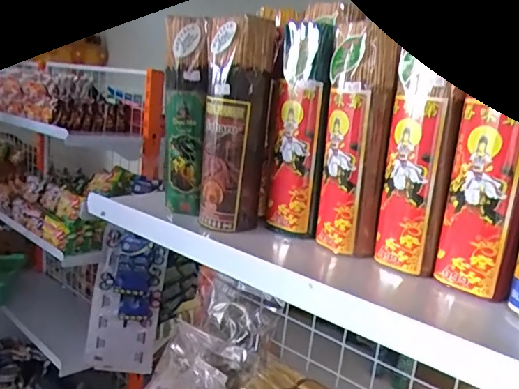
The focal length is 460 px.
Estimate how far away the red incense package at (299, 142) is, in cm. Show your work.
Endpoints: (309, 21), (286, 232)
Actual size ≈ 28.9 cm
Size in pixels = sqrt((309 - 286)^2 + (232 - 21)^2) = 212 px
Depth = focal length * actual size / size in pixels = 460 * 28.9 / 212 = 62.7 cm
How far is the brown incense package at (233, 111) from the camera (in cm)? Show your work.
Endpoints: (243, 15), (232, 231)
Actual size ≈ 29.7 cm
Size in pixels = sqrt((243 - 232)^2 + (231 - 15)^2) = 216 px
Depth = focal length * actual size / size in pixels = 460 * 29.7 / 216 = 63.2 cm
